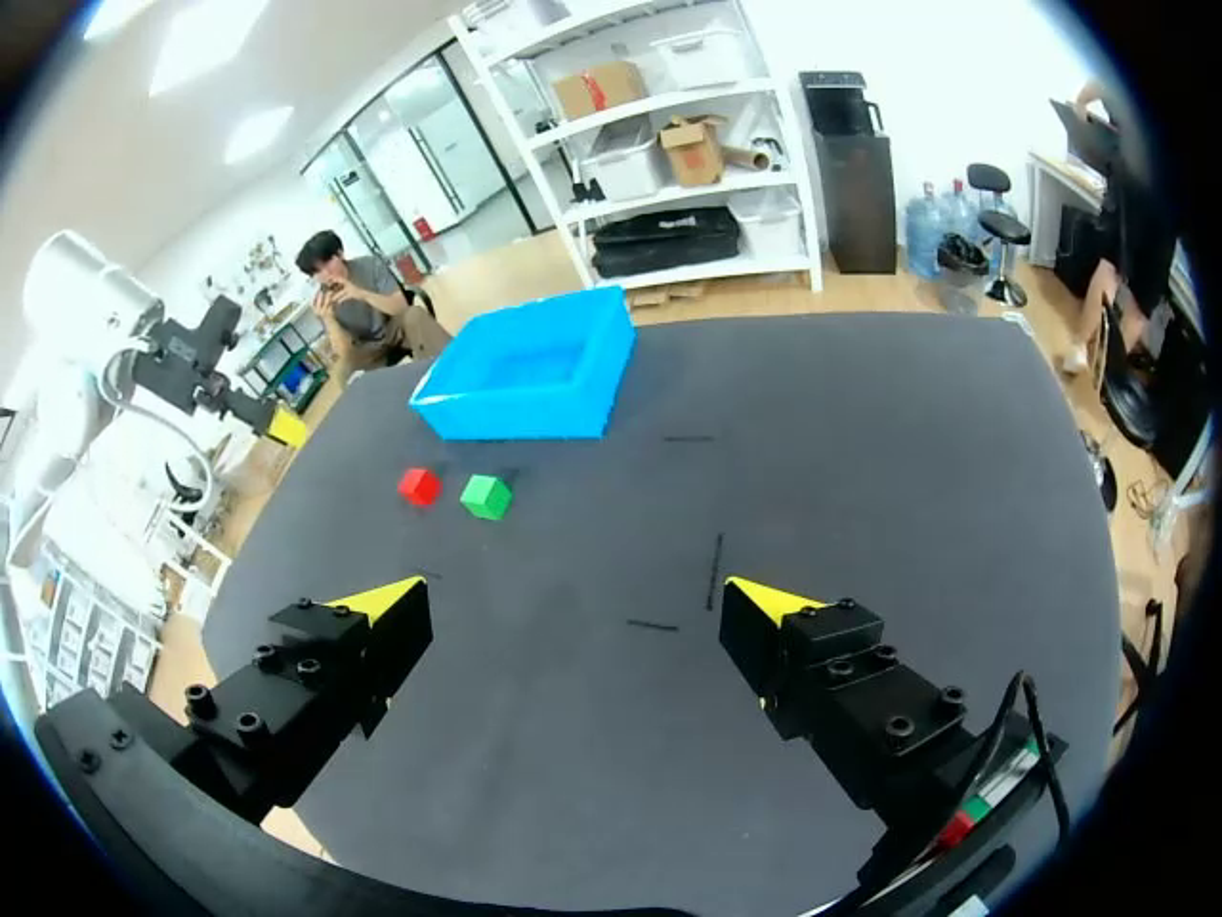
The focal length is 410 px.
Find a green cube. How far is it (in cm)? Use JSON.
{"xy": [485, 495], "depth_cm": 35.6}
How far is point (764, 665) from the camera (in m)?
0.079
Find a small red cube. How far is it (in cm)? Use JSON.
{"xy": [422, 486], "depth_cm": 41.1}
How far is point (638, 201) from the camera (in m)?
1.465
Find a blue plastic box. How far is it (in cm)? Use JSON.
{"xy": [531, 371], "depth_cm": 50.6}
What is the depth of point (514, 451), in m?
0.424
